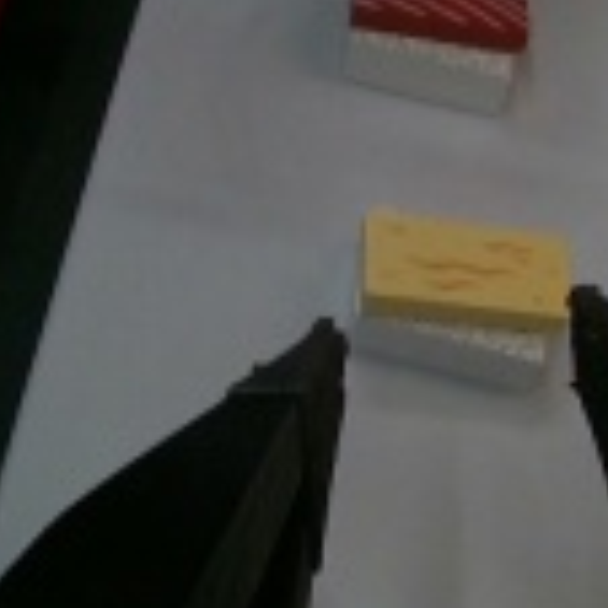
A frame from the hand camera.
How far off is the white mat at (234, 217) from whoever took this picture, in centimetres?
31.2 centimetres
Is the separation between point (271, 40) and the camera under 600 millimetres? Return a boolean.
True
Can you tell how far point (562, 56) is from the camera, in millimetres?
350 millimetres
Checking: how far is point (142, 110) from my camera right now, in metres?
0.325 metres
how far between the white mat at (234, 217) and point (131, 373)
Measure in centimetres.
5.5 centimetres
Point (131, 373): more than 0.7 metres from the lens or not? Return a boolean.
False
